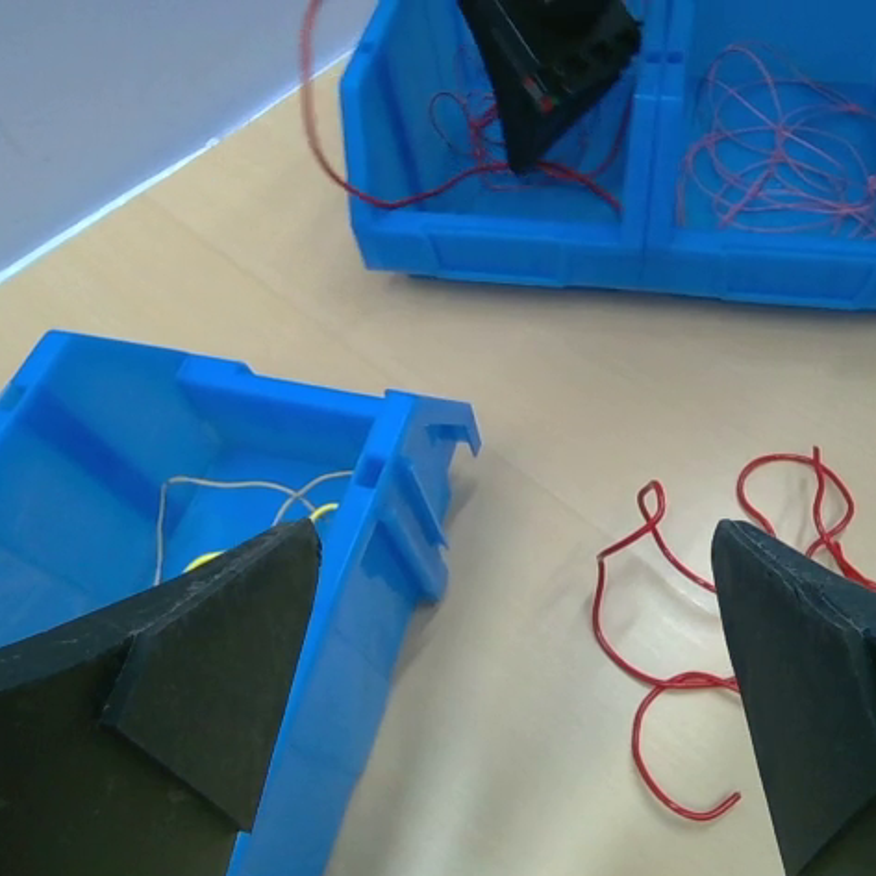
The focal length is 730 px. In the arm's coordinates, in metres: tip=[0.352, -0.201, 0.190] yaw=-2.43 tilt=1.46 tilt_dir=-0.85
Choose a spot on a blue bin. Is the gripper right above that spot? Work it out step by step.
Blue bin: at (52, 486)
Where the gripper would land: (565, 724)
Offset right in the image ≈ -0.193 m
Offset up in the image ≈ 0.075 m
Image right, in the arm's axes = (cos(yaw), sin(yaw)) = (cos(-2.43), sin(-2.43)) = (-0.757, -0.653)
Image up, in the arm's axes = (-sin(yaw), cos(yaw)) = (0.653, -0.757)
Move = offset right · image right + offset up · image up = -0.193 · (-0.757, -0.653) + 0.075 · (0.653, -0.757) = (0.195, 0.069) m
Goal = tip + move = (0.352, -0.201) + (0.195, 0.069) = (0.547, -0.132) m
Length of the move = √(0.195² + 0.069²) = 0.207 m
Lined up (within 0.02 m)? 0.207 ≥ 0.02, so no
